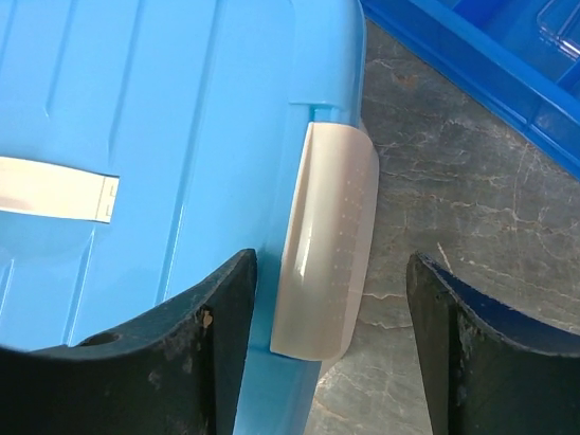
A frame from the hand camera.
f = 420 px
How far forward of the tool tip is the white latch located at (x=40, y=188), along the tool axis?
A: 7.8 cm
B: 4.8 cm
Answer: B: 4.8 cm
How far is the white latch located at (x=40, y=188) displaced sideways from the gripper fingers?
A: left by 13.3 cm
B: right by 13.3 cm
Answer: A: left by 13.3 cm
